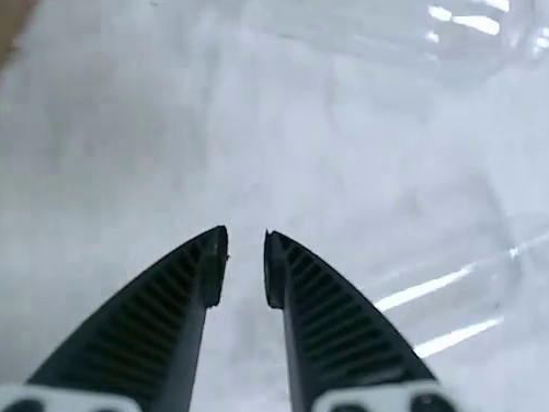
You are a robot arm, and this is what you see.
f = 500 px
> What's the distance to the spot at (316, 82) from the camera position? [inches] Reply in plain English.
Along the camera's viewing axis, the spot at (316, 82) is 8 inches out.
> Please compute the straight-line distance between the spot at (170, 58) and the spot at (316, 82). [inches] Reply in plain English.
The spot at (170, 58) and the spot at (316, 82) are 2 inches apart.
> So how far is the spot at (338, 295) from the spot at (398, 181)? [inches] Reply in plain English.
A straight line from the spot at (338, 295) to the spot at (398, 181) would be 4 inches long.
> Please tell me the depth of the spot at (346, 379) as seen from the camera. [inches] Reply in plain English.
The range from the camera to the spot at (346, 379) is 4 inches.
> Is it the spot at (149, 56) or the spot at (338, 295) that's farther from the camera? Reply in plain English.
Ranking the spot at (149, 56) and the spot at (338, 295) by depth, the farther comes out as the spot at (149, 56).
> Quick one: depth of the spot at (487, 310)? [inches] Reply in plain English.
The image puts the spot at (487, 310) at a depth of 8 inches.
